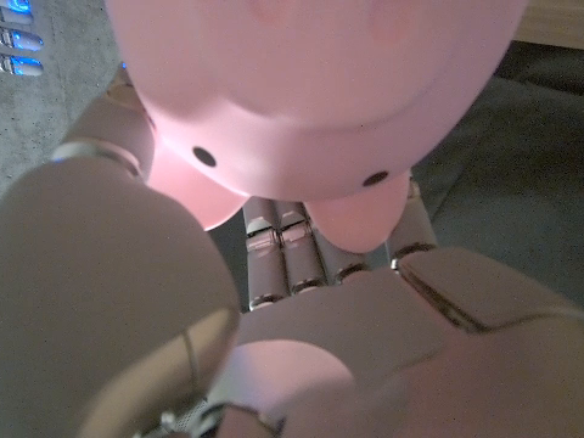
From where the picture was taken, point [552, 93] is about 0.456 m away.
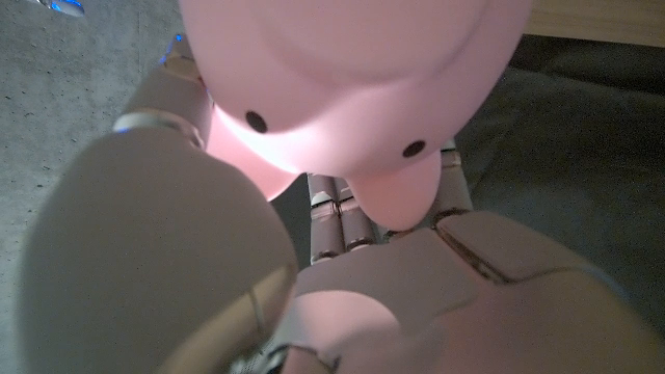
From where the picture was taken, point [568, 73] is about 0.367 m away.
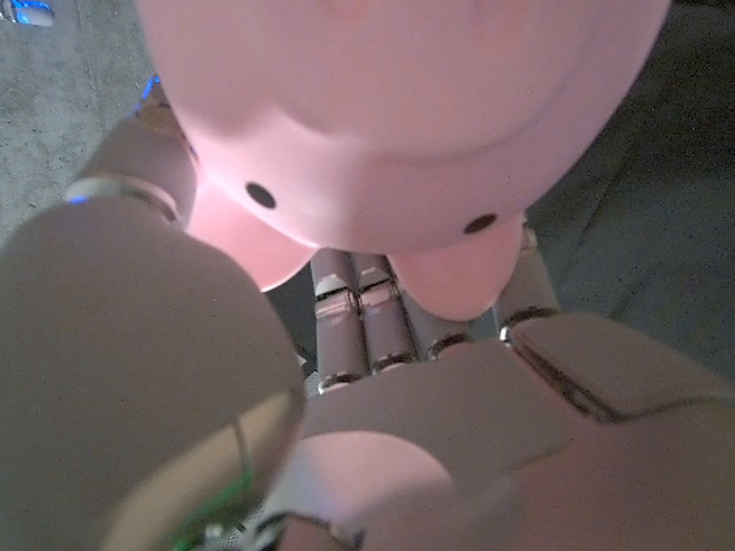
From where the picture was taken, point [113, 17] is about 0.712 m away.
